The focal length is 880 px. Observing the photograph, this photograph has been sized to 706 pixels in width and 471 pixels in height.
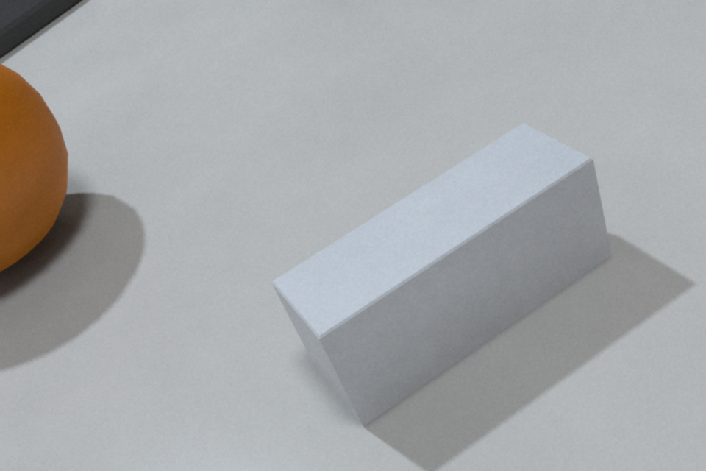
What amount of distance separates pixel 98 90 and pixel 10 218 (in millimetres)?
133

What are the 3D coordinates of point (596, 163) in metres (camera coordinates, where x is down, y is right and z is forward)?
(-0.019, 0.065, 0.234)

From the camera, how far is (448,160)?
257 mm

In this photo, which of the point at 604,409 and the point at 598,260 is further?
the point at 598,260

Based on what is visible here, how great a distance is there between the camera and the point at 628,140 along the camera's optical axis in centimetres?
23.7

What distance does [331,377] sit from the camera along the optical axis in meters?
0.193

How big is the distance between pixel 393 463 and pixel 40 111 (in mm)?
165

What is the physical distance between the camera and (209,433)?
205mm

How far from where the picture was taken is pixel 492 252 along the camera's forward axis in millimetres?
187

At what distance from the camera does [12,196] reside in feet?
0.849

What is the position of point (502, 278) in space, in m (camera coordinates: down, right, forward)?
(0.009, 0.033, 0.192)

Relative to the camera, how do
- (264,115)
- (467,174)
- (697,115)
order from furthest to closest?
(264,115), (697,115), (467,174)

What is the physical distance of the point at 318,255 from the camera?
19.4cm

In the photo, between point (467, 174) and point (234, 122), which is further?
point (234, 122)

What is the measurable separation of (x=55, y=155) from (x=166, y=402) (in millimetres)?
100

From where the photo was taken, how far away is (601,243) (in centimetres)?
20.2
